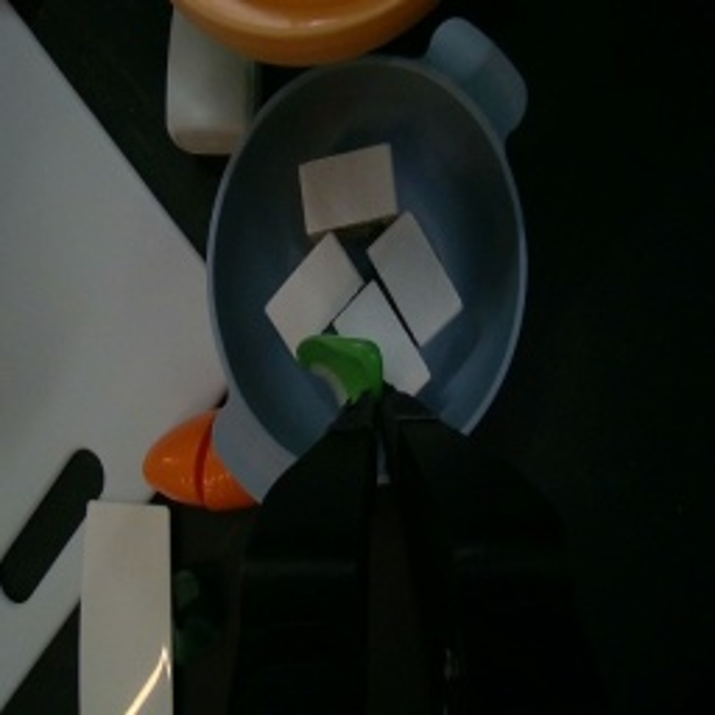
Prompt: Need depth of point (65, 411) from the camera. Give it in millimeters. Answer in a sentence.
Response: The z-distance from the camera to point (65, 411) is 243 millimeters.

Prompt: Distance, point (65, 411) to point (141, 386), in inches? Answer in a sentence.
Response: Measured point to point, point (65, 411) and point (141, 386) are 1.9 inches apart.

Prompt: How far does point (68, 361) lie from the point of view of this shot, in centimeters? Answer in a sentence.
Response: Point (68, 361) has a depth from the camera of 24.3 centimeters.

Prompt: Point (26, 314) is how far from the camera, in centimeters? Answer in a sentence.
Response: From the lens, point (26, 314) is about 24.6 centimeters away.

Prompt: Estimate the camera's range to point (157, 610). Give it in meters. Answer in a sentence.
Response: From the viewpoint of this photo, point (157, 610) is 0.232 meters away.

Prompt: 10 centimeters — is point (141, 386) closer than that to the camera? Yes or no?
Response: No.

